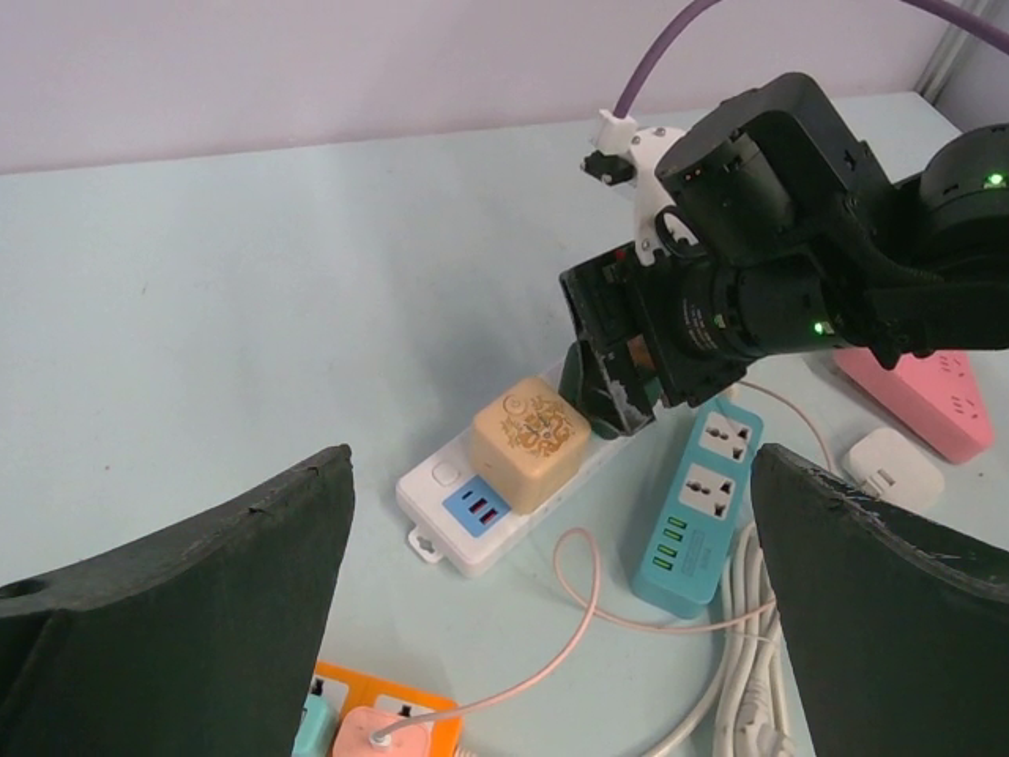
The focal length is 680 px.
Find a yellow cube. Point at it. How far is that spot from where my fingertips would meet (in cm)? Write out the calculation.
Where the fingertips would meet: at (551, 466), depth ≈ 14.9 cm
Yellow cube: at (532, 432), depth ≈ 40.4 cm
Ahead = object depth - fingertip depth = 40.4 - 14.9 = 25.5 cm
Right of the fingertips ≈ -1.4 cm
Down from the fingertips ≈ 1.3 cm
Straight-line distance = √(ahead² + right² + down²) = √(25.5² + (-1.4)² + 1.3²) = 25.6 cm
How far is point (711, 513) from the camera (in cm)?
45.3
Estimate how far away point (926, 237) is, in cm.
24.7
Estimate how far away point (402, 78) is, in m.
0.67
